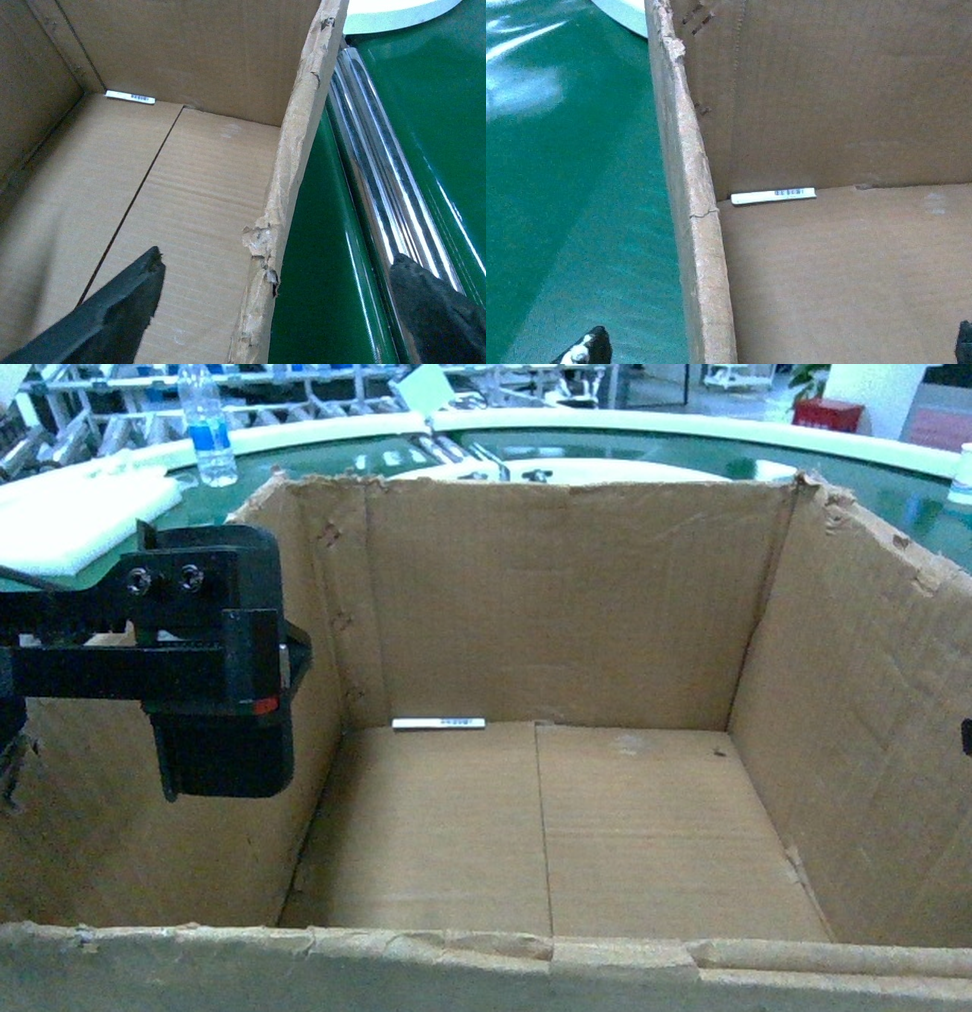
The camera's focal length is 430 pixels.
Operator: For the dark-green conveyor @ (x=530, y=245), what's the left/right correction for the gripper in centimetres? Round it.
Robot: 18 centimetres left
Operator: Forward distance along the gripper's axis, fingertips to the dark-green conveyor @ (x=530, y=245) in centimetres? Round it.
Robot: about 21 centimetres
